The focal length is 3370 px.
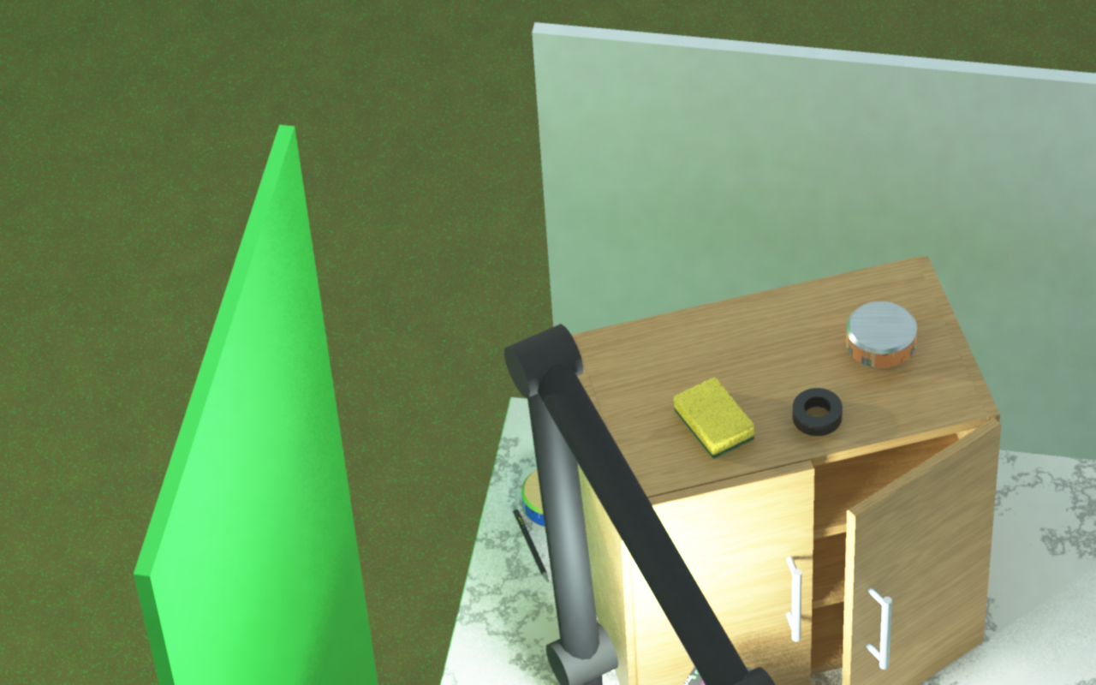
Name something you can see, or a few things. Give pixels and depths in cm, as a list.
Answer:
- can (881, 335): 407.0 cm

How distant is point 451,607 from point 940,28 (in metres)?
1.585

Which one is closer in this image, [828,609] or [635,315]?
[828,609]

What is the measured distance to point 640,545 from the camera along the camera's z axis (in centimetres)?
369.5

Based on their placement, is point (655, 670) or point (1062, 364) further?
point (1062, 364)

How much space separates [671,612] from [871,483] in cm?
56.1

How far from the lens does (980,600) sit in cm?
427.1

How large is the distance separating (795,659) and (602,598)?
25.9 cm

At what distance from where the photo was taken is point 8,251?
6049mm

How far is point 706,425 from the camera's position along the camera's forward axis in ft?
13.131

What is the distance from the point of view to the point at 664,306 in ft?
16.285

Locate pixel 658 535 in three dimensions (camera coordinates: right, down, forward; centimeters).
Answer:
(12.1, 21.2, 369.7)

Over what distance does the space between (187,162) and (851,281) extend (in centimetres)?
226.3

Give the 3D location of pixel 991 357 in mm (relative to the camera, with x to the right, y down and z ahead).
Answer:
(646, 22, 4918)

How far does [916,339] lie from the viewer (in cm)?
410.9

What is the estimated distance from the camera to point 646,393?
407.4 centimetres

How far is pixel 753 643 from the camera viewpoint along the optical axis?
13.843 feet

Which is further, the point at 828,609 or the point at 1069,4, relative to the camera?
the point at 1069,4
